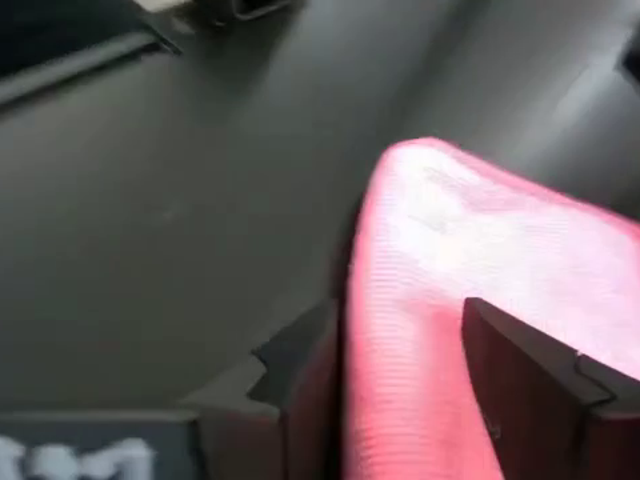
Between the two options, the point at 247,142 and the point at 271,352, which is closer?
the point at 271,352

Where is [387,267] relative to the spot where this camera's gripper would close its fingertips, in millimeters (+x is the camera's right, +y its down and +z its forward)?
(-1, -11, 11)

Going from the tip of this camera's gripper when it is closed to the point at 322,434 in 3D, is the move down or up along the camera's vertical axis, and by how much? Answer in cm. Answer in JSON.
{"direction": "down", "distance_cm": 2.1}

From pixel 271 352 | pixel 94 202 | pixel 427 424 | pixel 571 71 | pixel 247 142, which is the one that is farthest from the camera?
pixel 571 71

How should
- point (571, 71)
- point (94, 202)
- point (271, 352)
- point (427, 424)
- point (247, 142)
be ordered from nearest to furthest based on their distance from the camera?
point (271, 352) → point (427, 424) → point (94, 202) → point (247, 142) → point (571, 71)

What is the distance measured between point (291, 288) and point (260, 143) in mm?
53

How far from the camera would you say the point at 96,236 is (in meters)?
0.117

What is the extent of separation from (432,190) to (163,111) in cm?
9.0

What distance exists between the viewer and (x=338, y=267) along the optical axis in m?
0.131

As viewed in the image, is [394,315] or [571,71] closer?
[394,315]

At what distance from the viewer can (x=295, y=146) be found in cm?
15.0

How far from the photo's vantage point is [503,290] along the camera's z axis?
0.421 ft

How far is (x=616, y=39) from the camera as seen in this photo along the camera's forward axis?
27.6 cm

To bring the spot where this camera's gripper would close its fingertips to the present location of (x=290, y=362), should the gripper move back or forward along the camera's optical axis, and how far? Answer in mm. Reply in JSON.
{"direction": "back", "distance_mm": 36}

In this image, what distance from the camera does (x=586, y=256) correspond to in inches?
5.60

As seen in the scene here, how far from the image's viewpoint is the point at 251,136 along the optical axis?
0.483ft

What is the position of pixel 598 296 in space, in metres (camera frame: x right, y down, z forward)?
(0.092, 0.019, 0.136)

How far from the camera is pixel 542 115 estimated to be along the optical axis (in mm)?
205

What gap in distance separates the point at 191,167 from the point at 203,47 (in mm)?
55

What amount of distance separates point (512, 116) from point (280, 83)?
11.0 centimetres

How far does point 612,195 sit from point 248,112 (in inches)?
6.50

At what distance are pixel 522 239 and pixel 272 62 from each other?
0.113 meters

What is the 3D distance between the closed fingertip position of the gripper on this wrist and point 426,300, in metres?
0.013

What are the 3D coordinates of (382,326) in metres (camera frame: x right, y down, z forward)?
(0.016, 0.022, 0.109)

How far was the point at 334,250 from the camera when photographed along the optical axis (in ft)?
0.440

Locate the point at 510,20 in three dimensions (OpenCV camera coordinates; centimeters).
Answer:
(11.1, -12.8, 24.3)
